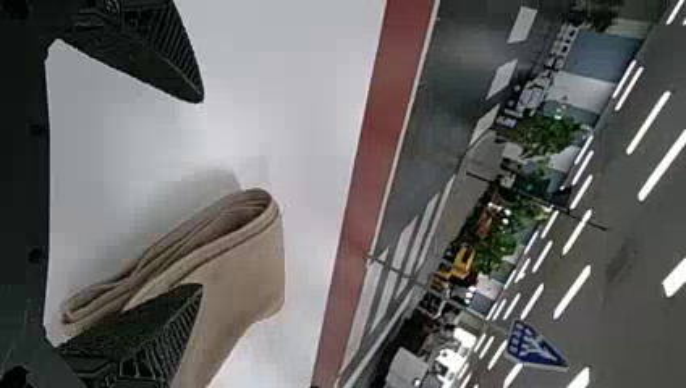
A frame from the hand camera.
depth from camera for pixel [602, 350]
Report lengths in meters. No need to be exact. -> 4.4m.
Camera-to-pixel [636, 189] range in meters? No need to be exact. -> 5.7m.
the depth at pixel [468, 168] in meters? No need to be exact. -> 7.1m.
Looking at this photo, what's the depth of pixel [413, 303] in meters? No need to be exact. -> 8.2m.
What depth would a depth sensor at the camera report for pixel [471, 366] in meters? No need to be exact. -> 8.5m.
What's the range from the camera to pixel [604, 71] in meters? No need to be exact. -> 9.4m.
